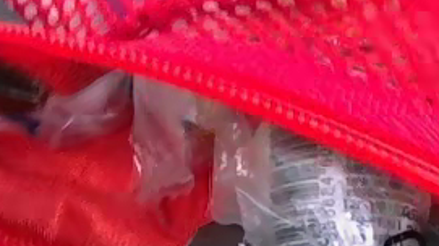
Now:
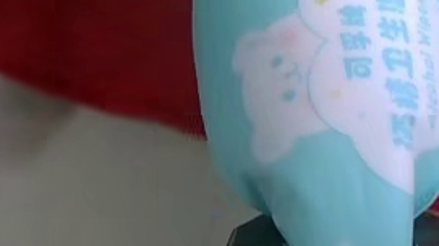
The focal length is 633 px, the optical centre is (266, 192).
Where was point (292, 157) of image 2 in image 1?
moved
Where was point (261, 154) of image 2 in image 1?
moved
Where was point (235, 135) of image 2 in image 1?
moved
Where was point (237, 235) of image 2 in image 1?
on the gripper
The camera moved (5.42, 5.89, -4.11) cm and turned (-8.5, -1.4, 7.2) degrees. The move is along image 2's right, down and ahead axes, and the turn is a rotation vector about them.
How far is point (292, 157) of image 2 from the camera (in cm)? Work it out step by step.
Match in image 1: it moved, so can't triangulate
Depth ≈ 7.3 cm
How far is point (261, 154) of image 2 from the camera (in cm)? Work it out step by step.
Match in image 1: it moved, so can't triangulate
Depth ≈ 7.5 cm
